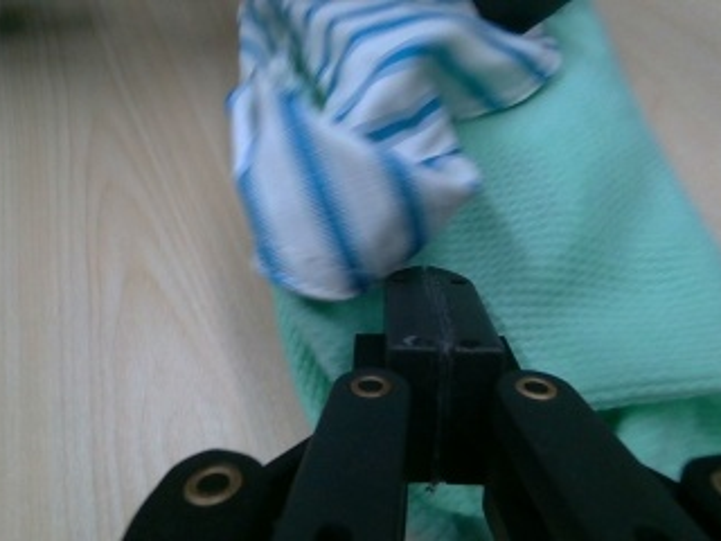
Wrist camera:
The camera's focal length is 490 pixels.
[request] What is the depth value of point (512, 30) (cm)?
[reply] 13.7
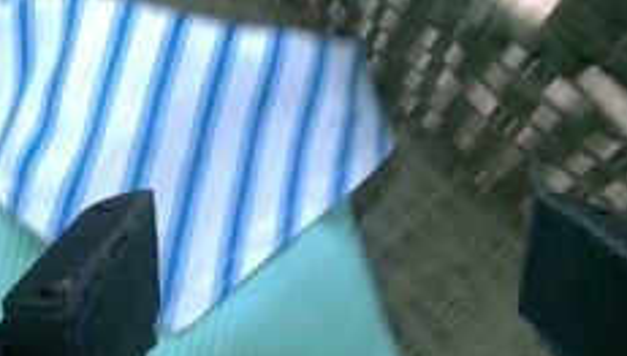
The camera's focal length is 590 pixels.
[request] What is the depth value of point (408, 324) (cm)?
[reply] 17.2
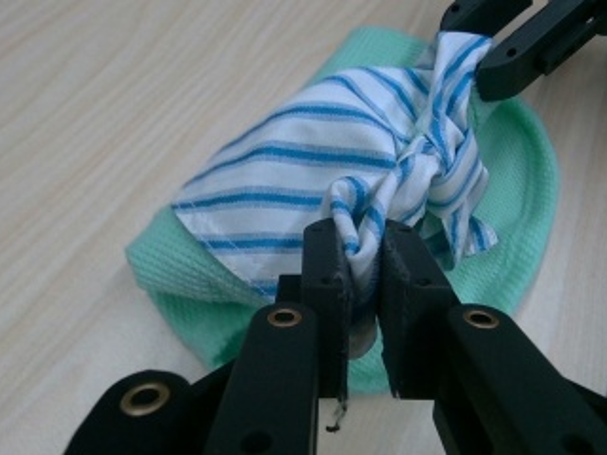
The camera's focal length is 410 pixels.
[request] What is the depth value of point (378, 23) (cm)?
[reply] 24.9
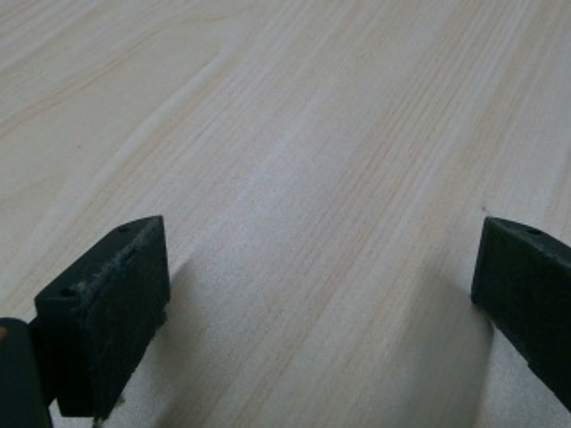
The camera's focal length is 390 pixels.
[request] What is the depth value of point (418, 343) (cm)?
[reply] 9.7
